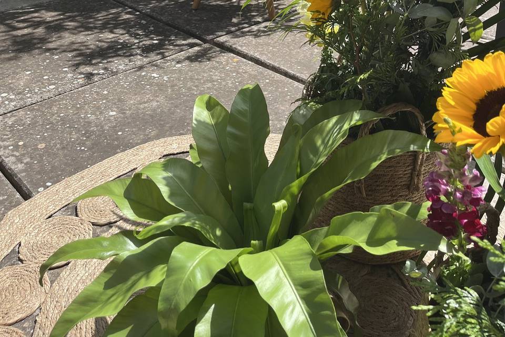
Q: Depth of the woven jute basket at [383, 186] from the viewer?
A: 1.6 m
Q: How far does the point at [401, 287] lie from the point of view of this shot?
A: 1.7 m
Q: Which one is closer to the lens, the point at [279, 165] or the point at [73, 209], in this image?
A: the point at [279, 165]
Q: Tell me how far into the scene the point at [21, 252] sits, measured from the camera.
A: 1.9 m
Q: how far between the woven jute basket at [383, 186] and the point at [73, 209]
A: 0.8 m
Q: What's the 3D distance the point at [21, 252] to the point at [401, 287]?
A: 0.9 m
